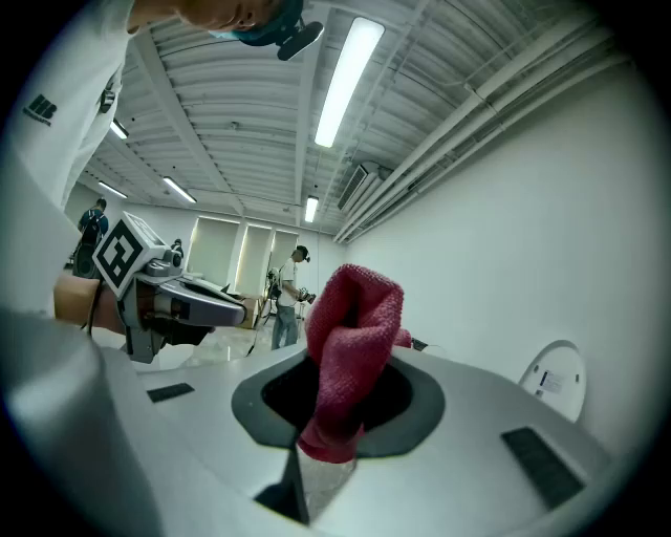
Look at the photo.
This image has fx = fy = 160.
Operator: Point x=225, y=249 — depth, in m? Roughly is fine.
Robot: 4.2 m
Operator: Estimate depth: point x=323, y=227. (Unit: m) Roughly is fine.
Robot: 4.8 m
Operator: What's the z-distance of point x=223, y=137 from the camera, in m? Roughly is fine.
Robot: 1.6 m
Operator: How do the cloth at x=351, y=347 and point x=362, y=213 compare, which is closer to the camera?
Robot: the cloth at x=351, y=347
Operator: Which sits in front relative to the camera, point x=242, y=158 or point x=301, y=279?
Robot: point x=242, y=158
Operator: What is the distance between the camera and point x=246, y=341, in m? Roughly is fine.
Robot: 2.4 m
